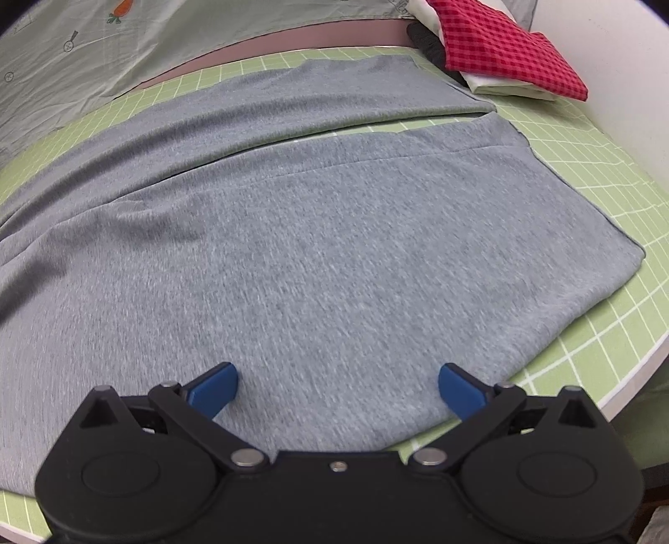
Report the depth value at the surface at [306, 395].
The camera is 14.0 centimetres from the surface at [306, 395].
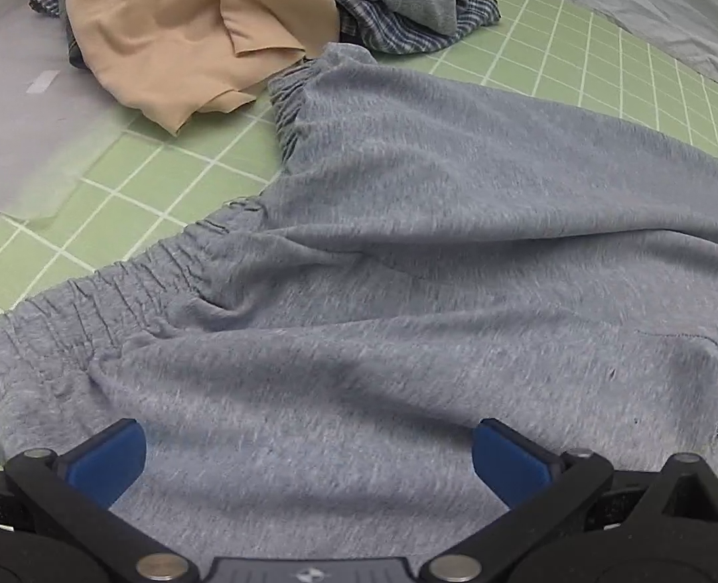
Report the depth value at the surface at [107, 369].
The camera is 17.4 centimetres from the surface at [107, 369].
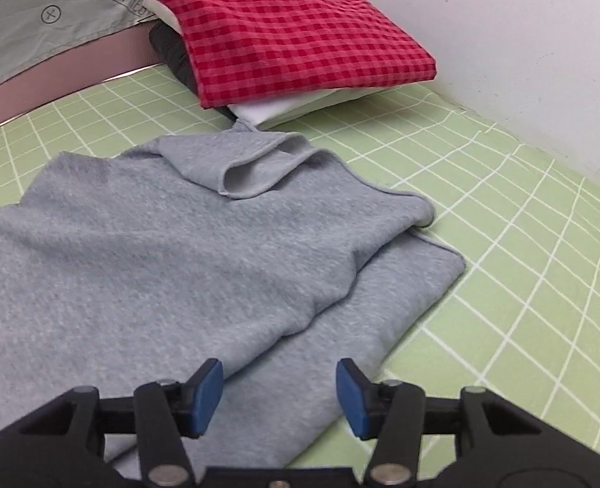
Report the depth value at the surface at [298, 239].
The camera is 23.3 centimetres from the surface at [298, 239].
